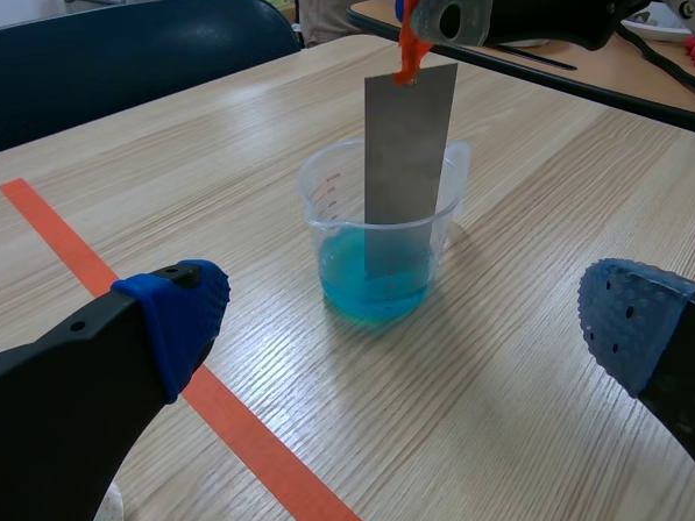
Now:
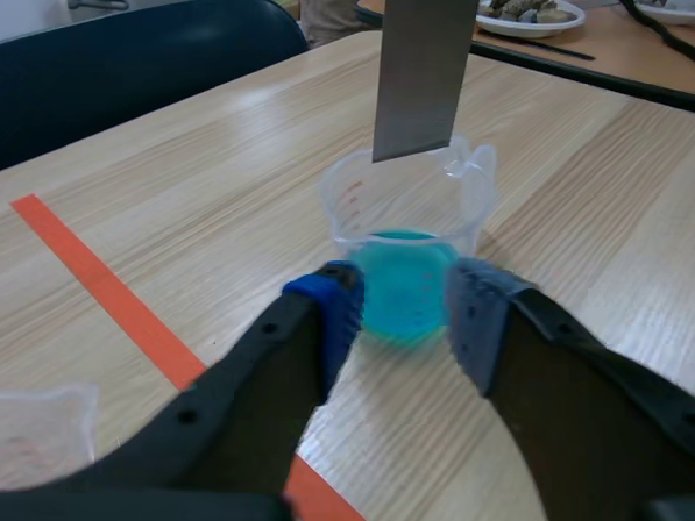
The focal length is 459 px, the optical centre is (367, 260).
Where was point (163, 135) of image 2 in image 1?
[153, 126]
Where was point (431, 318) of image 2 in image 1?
[402, 304]
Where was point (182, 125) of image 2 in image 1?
[172, 117]
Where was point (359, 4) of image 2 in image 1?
[352, 8]
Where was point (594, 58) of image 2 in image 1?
[575, 68]
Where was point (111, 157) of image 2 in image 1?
[100, 146]
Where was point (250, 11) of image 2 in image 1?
[244, 10]
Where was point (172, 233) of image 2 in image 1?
[158, 219]
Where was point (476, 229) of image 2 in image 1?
[445, 220]
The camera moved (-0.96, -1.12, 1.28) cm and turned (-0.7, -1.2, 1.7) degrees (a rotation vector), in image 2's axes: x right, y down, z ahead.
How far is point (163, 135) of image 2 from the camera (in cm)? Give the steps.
Same point in image 1: (153, 126)
Lens distortion: small
With the camera's turn undone = (153, 126) rotated by (0.7, 1.2, -1.7) degrees = (160, 127)
Shift in y = 127 - 135 = -8 px, too small to triangulate
Depth ≈ 47.2 cm
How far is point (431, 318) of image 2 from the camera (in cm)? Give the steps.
Same point in image 1: (402, 304)
Lens distortion: small
With the camera's turn undone = (402, 304) rotated by (0.7, 1.2, -1.7) degrees = (413, 297)
Shift in y = 297 - 318 = -21 px
Pixels from centre = 297 - 260 = 37 px
Depth = (focal length · move down - pixels from centre · move ahead) / shift = (459 · (-1.12) - 37 · 1.28) / (-21) = (-514.08 - 47.36) / (-21) = -561.44 / (-21) = 26.7 cm
